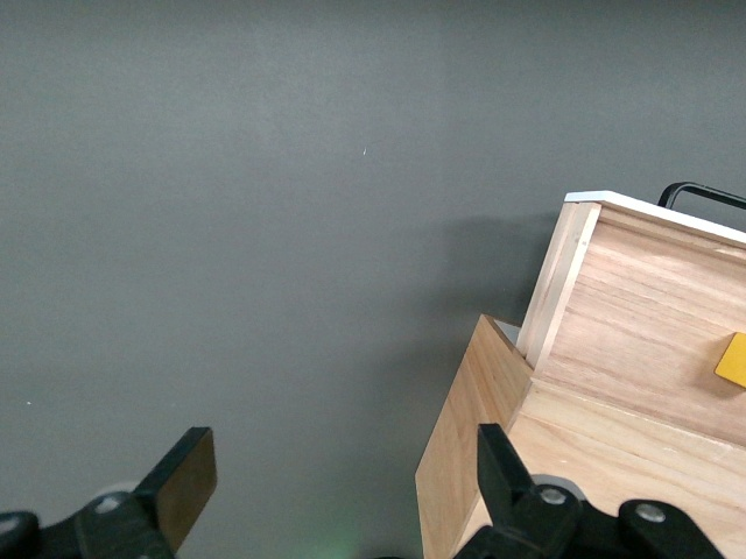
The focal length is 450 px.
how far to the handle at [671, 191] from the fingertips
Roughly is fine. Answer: 41 cm away.
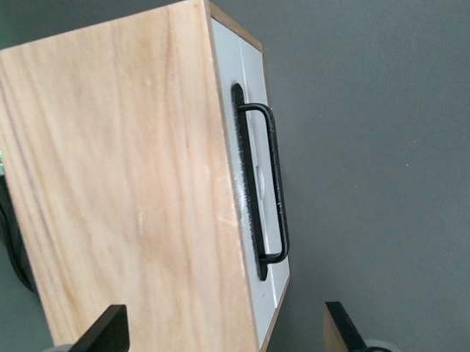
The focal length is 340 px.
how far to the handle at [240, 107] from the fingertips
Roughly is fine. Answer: 22 cm away.
